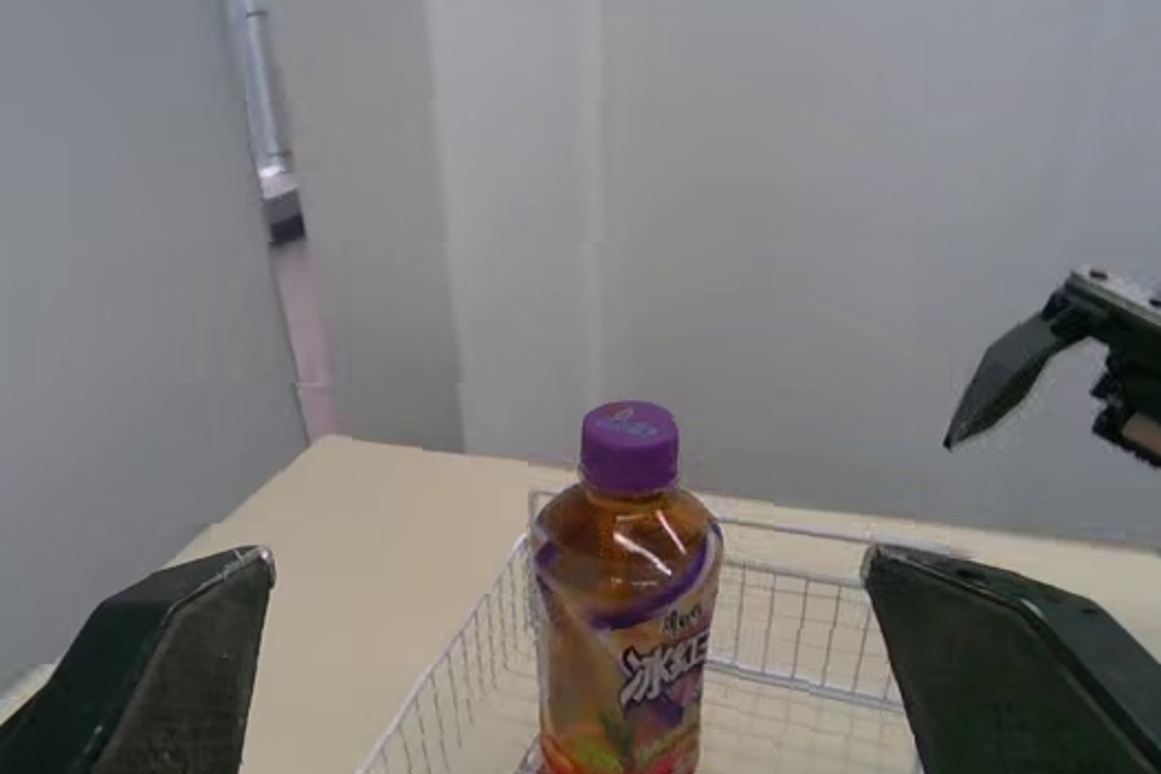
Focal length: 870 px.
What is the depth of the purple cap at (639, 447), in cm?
23.3
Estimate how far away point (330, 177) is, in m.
0.929
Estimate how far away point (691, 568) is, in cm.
24.7
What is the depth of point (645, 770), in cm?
27.8
